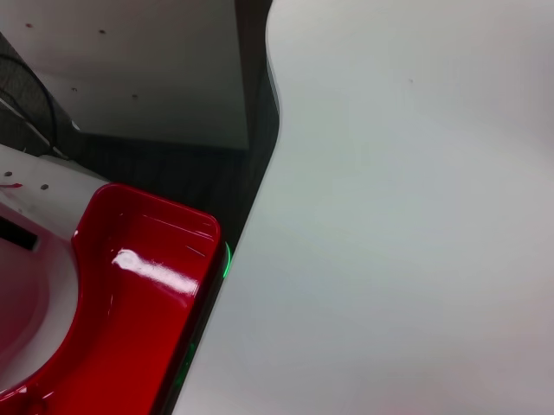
Question: How far is point column 208, row 83 from point column 385, row 81 (cm)? Answer in a sentence.
Answer: The distance from point column 208, row 83 to point column 385, row 81 is 56.1 cm.

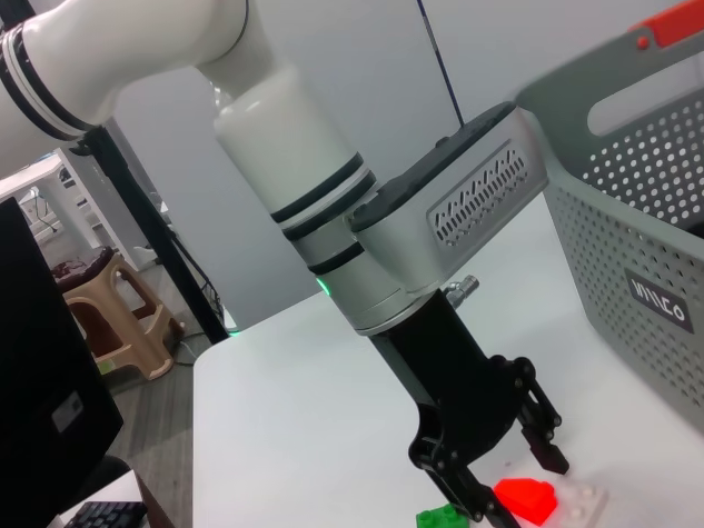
Question: How far is point column 626, row 231 from point column 569, row 280 (cm)? Answer in a sentence.
Answer: The distance from point column 626, row 231 to point column 569, row 280 is 24.2 cm.

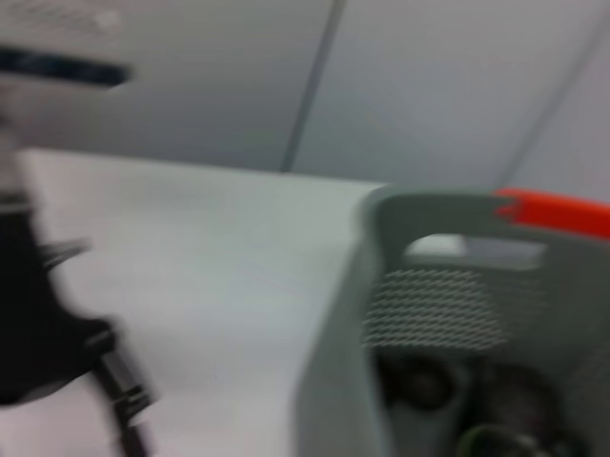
Question: How far is point column 241, row 368 from point column 165, row 72 (cm)? Answer in a sentence.
Answer: The distance from point column 241, row 368 to point column 165, row 72 is 38.9 cm.

